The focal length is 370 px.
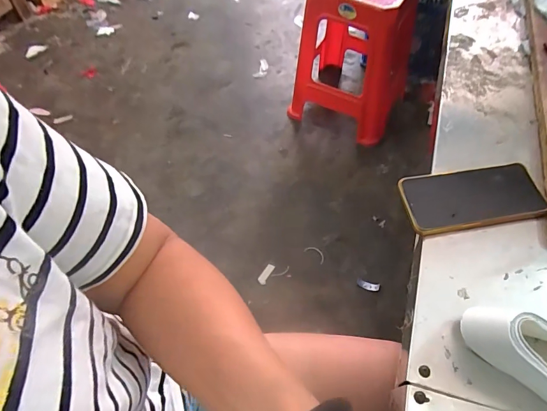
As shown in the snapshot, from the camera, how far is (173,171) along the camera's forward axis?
149.3 centimetres

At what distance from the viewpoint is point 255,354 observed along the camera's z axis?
0.219 meters

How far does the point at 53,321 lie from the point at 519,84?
24.88 inches

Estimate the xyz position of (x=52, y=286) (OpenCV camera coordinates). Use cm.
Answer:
(-10.6, 4.0, 19.5)

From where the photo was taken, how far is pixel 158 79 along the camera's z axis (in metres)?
1.700

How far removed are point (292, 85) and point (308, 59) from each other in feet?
1.020

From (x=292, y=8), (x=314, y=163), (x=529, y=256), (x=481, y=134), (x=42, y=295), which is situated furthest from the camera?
(x=292, y=8)

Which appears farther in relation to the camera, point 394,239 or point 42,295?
point 394,239

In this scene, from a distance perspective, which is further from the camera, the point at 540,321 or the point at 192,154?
the point at 192,154

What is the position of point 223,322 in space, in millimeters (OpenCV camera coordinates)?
(-31, 77, 243)

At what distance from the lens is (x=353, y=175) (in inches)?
53.75

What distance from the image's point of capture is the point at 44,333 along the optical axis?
181 millimetres

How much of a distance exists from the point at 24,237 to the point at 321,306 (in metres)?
1.025

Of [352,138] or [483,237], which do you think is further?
[352,138]

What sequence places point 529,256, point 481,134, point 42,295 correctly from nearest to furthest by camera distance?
point 42,295 < point 529,256 < point 481,134

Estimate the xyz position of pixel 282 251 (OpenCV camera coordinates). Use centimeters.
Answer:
(3.5, 15.5, 122.3)

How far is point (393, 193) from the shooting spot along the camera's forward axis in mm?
1272

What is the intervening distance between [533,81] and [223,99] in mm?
1314

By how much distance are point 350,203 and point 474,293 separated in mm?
965

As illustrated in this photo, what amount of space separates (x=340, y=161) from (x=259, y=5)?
143.7 centimetres

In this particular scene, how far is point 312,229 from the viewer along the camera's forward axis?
1.265 m

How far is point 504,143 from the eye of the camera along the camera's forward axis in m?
0.461

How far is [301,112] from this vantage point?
5.115ft
